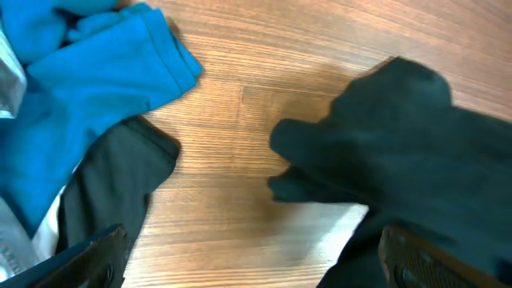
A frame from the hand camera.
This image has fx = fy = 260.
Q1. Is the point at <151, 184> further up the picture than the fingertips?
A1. Yes.

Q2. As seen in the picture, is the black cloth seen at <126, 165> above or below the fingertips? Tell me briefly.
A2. In the picture, the black cloth seen at <126, 165> is above the fingertips.

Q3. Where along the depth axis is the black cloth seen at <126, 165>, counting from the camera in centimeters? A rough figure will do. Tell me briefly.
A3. 24 centimetres, roughly.

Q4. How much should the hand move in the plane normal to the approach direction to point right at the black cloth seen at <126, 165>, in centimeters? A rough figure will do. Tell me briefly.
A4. Shift 12 centimetres left and 5 centimetres down.

